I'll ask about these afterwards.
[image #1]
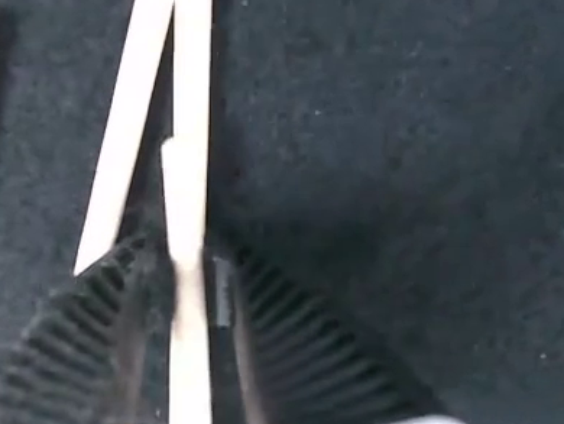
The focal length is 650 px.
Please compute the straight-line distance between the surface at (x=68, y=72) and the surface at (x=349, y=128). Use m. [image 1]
0.049 meters.
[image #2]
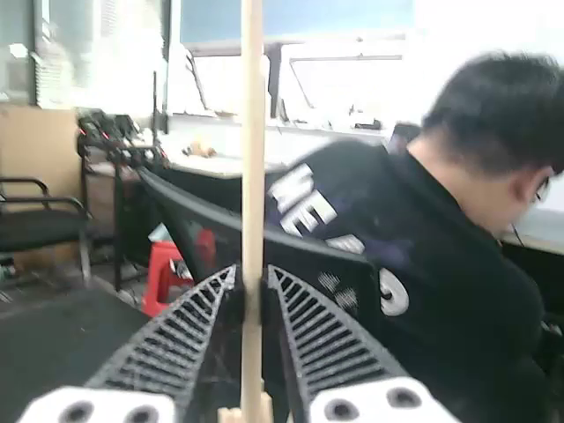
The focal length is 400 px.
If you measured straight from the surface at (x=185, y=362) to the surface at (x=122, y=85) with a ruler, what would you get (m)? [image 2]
2.937 meters.
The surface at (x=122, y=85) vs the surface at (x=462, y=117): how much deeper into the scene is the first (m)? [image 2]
2.241 meters.
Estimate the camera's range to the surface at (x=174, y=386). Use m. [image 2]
0.080 meters.
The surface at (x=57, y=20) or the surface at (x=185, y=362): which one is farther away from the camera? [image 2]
The surface at (x=57, y=20).
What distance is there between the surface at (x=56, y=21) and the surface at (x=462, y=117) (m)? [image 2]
2.652 meters.
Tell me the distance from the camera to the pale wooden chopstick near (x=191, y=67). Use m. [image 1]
0.107 meters.
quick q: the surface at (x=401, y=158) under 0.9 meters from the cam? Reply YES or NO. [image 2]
YES.
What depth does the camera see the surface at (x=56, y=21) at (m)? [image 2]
2.388 meters.
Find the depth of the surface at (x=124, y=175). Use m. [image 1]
0.112 meters.
